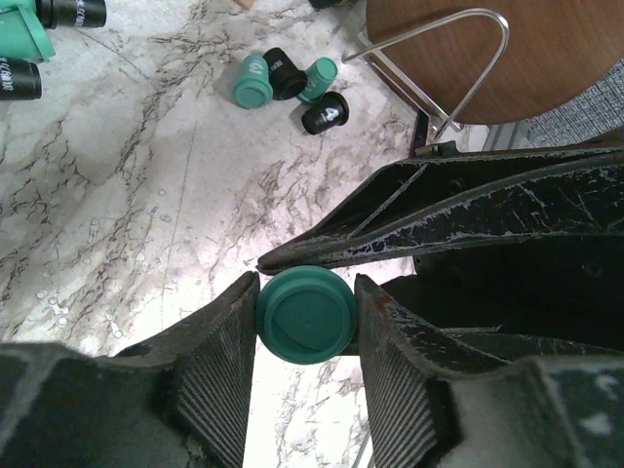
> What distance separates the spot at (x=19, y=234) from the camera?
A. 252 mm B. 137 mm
A
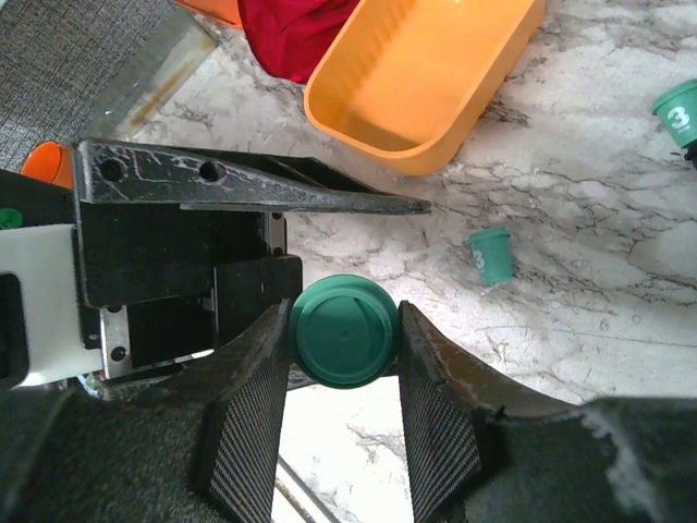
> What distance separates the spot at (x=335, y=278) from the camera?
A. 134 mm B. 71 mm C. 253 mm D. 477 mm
A
